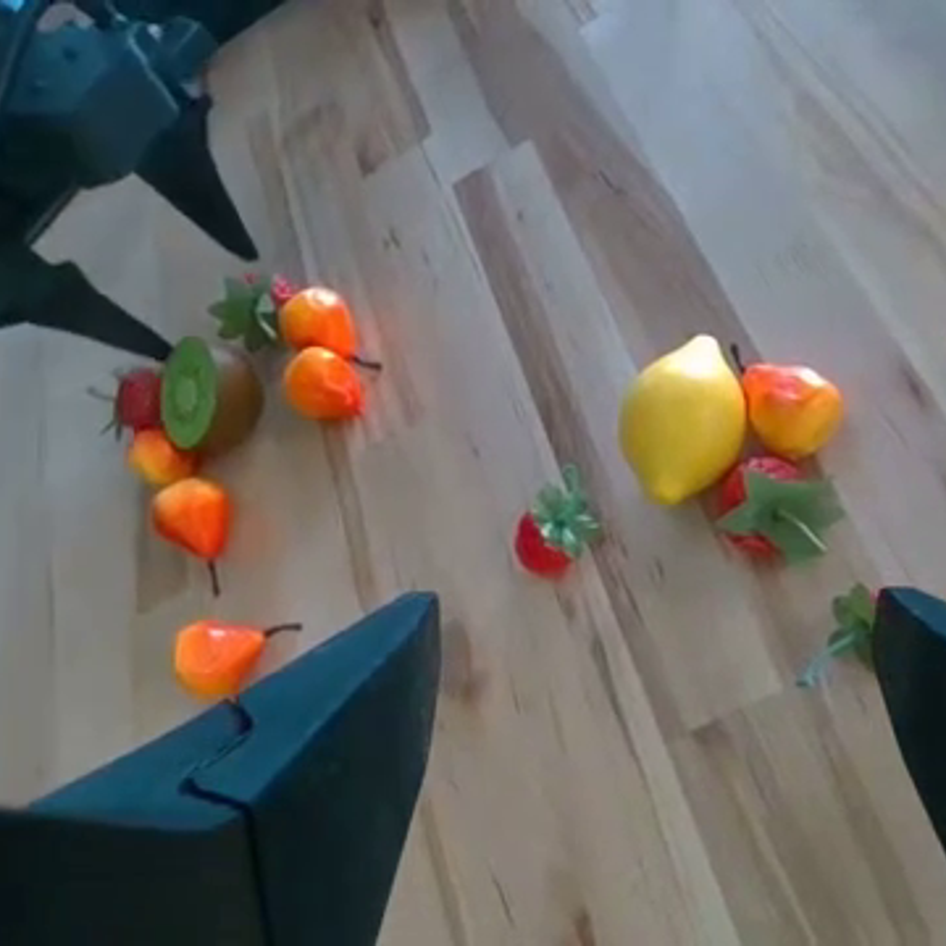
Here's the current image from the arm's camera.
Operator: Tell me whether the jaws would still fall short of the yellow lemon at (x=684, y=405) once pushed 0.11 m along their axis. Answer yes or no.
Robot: Yes.
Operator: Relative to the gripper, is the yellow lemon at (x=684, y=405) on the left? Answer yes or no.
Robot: No.
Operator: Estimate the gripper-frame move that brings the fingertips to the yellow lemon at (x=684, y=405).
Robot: Right by 0.020 m, then down by 0.023 m, then forward by 0.177 m.
